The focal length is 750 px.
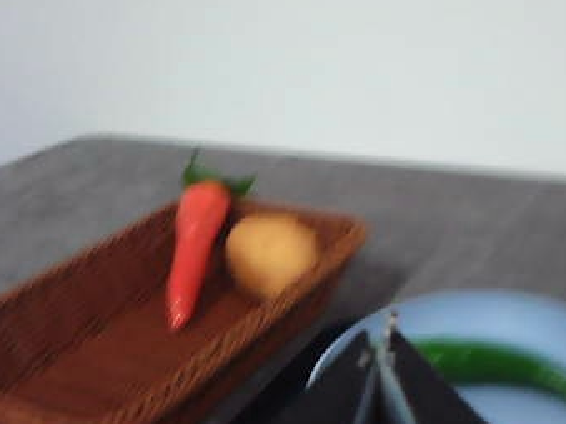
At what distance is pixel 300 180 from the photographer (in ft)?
2.817

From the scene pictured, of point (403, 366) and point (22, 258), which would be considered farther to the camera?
point (22, 258)

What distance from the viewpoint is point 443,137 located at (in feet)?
2.707

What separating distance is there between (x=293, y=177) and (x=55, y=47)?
0.424 metres

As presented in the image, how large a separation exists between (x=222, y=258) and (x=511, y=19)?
0.375m

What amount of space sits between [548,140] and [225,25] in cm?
41.0

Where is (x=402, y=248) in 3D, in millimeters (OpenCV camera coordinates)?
(107, 33, 667)

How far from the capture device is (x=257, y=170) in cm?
91.3

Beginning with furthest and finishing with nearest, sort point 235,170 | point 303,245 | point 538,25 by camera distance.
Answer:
1. point 235,170
2. point 538,25
3. point 303,245

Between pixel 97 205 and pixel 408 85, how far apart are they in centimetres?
37.1

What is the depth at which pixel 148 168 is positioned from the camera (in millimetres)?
960

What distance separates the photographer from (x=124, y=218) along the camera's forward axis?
0.821m

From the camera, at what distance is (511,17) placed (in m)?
0.729

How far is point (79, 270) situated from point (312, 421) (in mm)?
511

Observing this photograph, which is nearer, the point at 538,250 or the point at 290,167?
the point at 538,250

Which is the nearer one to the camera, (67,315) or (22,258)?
(67,315)

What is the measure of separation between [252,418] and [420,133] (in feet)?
1.510

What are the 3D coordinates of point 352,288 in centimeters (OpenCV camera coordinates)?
(5.6, 6.3, 61.1)

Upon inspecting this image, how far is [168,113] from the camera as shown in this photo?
1.029 metres

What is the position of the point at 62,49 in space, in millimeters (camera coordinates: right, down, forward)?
(-298, -224, 1075)

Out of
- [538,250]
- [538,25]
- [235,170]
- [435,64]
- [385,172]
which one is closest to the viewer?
[538,250]

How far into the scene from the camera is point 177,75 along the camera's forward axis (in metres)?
0.995

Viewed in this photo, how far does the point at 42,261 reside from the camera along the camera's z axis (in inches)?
29.19
